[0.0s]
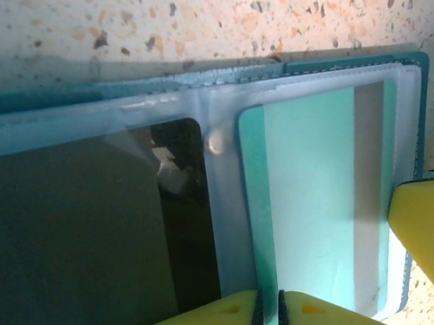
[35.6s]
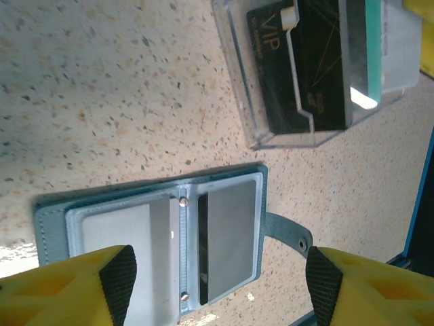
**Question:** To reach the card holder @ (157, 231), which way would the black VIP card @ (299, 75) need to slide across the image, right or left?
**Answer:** left

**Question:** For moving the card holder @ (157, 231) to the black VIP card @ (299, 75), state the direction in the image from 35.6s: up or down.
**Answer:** up

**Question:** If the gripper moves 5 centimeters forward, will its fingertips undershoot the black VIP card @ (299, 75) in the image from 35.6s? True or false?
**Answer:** true

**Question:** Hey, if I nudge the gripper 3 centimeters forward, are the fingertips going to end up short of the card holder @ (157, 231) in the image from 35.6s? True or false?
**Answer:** true

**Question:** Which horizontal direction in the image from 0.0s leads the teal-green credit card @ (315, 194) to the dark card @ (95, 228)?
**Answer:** left

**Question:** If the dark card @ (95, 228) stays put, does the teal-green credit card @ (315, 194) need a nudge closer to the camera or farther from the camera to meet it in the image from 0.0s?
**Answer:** closer

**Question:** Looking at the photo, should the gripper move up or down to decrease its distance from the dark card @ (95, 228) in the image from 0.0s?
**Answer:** up

